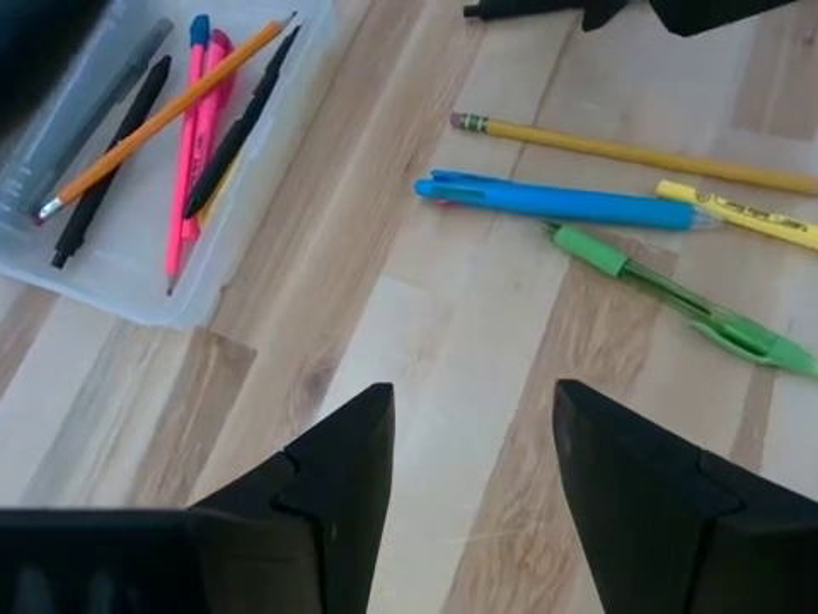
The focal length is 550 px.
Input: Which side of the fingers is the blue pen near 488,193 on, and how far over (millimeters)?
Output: 20 millimeters right
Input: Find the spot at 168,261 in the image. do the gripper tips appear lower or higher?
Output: Lower
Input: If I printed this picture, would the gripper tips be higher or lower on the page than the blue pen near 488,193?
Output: Lower
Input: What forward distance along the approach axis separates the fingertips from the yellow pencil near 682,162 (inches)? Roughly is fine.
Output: 7 inches
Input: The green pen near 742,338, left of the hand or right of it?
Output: Right
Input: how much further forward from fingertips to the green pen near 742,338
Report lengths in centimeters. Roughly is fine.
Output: 12 centimeters
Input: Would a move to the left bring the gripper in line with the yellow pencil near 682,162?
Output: No
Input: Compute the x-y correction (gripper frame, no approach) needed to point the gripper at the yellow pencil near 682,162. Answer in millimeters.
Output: 115 millimeters right, then 32 millimeters up
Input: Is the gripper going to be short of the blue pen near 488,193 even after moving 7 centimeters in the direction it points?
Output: Yes
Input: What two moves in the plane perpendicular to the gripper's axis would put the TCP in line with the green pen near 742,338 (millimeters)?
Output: 126 millimeters right, then 36 millimeters down
